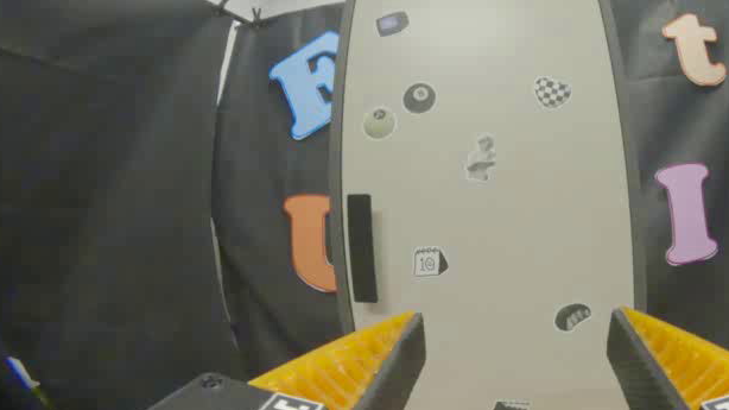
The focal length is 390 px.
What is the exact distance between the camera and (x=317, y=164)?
4.228ft

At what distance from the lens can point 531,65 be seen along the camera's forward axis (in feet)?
1.423

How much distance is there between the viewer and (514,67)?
44.2cm

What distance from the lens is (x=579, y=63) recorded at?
408 mm

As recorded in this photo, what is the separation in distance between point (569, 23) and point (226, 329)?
148.3cm

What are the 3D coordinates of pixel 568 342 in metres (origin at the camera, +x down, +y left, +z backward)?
(0.207, -0.237, -0.412)

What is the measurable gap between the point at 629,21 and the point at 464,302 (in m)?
1.064

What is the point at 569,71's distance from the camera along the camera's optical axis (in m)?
0.414

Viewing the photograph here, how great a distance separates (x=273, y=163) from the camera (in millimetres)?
1357

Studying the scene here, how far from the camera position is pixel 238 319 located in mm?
1358

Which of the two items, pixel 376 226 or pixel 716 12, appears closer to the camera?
pixel 376 226

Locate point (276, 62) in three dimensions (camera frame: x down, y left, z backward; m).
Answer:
(-0.612, 0.389, -1.428)

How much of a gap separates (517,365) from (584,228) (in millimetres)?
225

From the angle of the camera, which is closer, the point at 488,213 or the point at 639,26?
the point at 488,213

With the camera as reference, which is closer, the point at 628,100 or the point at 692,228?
the point at 628,100

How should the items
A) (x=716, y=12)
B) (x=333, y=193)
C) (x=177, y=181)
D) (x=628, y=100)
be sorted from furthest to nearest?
(x=177, y=181)
(x=716, y=12)
(x=333, y=193)
(x=628, y=100)

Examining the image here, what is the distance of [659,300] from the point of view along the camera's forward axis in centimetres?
89.9

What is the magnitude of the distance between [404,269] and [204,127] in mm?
1216

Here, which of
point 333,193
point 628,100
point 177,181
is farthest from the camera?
point 177,181

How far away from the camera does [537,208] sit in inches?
16.78

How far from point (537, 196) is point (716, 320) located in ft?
3.436

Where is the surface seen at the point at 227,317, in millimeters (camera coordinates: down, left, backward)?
(478, 556, -1370)

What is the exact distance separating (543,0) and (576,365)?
580 mm
